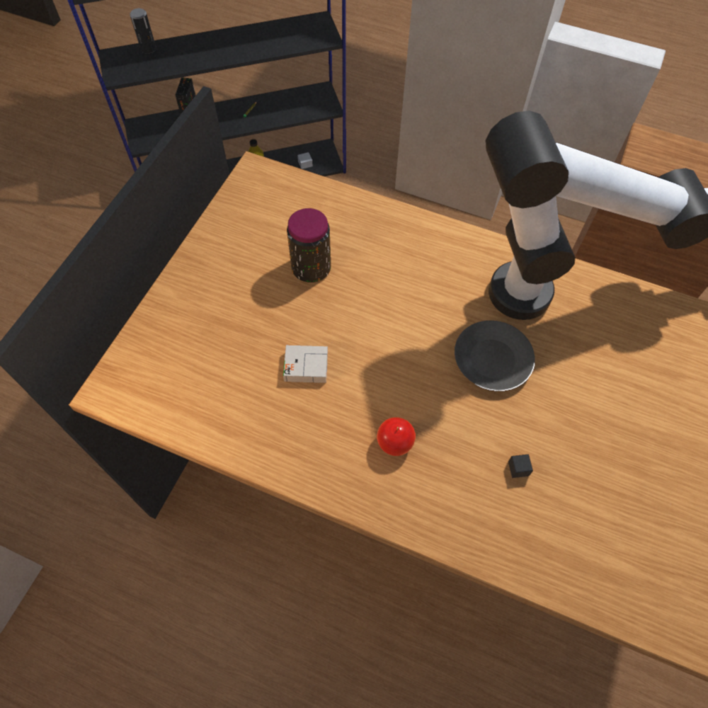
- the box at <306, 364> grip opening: 0.08 metres.
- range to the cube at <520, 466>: 1.17 metres.
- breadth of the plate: 0.16 metres.
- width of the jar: 0.08 metres.
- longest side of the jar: 0.16 metres.
